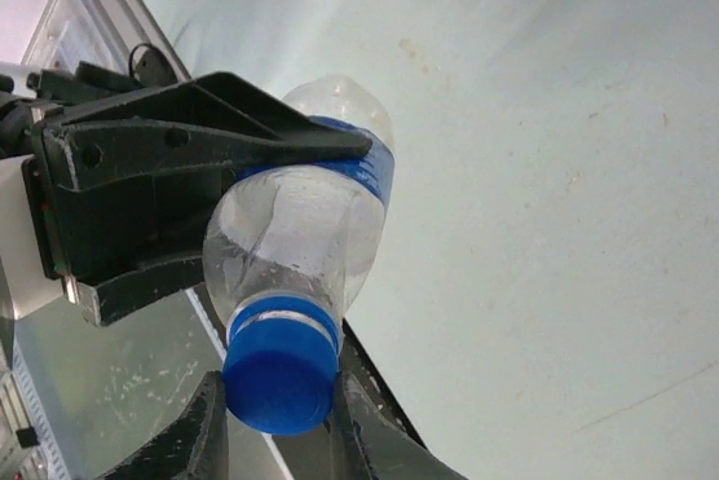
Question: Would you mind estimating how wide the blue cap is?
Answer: Best guess: 2.7 centimeters.

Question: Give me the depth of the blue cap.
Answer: About 13.5 centimeters from the camera.

